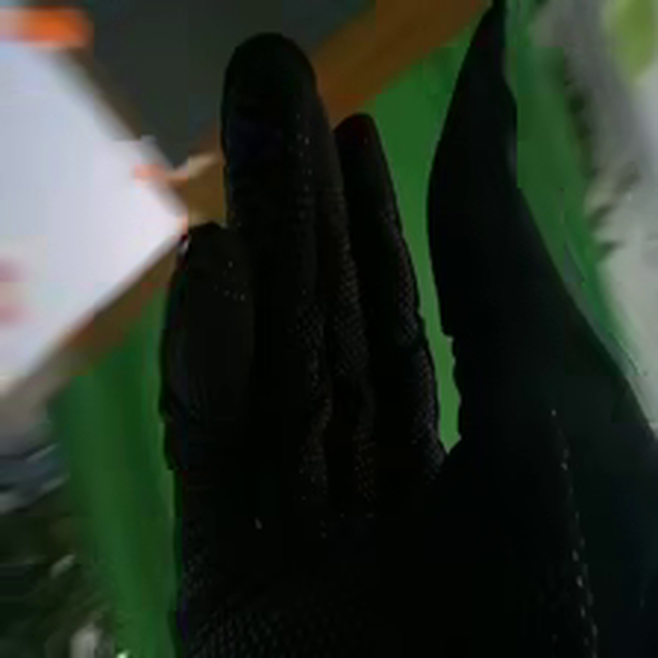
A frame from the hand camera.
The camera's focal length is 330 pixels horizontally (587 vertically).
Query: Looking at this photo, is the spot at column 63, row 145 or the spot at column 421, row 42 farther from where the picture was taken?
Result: the spot at column 421, row 42
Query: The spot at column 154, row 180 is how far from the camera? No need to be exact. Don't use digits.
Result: twenty-eight centimetres
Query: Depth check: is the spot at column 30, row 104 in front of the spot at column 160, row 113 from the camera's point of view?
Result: yes
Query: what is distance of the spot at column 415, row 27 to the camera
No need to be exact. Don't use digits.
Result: thirty-six centimetres
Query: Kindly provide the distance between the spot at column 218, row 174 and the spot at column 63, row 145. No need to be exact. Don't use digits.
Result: thirteen centimetres
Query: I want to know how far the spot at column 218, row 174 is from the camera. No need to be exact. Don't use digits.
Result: thirty-three centimetres
